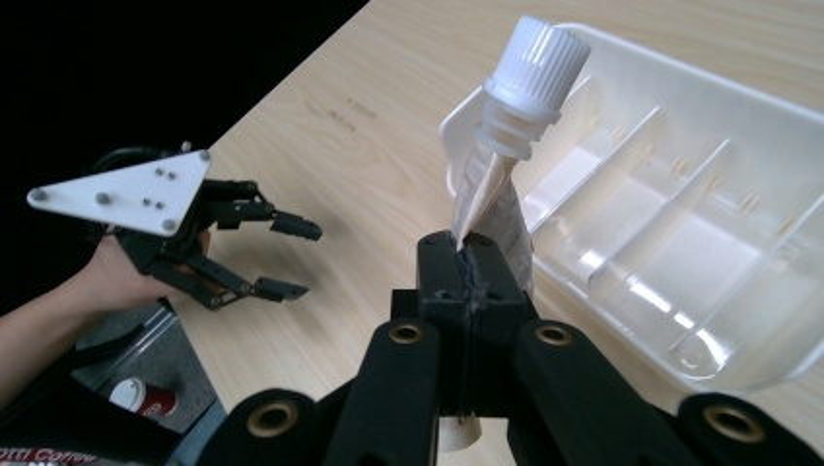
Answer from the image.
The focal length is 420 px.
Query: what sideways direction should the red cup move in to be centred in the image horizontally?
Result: Right
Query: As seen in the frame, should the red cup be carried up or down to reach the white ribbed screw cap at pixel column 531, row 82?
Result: Up
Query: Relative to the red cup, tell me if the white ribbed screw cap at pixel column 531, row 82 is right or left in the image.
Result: Right
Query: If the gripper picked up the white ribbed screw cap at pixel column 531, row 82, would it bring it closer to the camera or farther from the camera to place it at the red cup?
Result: Farther
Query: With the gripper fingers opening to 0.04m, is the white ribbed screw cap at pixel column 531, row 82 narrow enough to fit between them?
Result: Yes
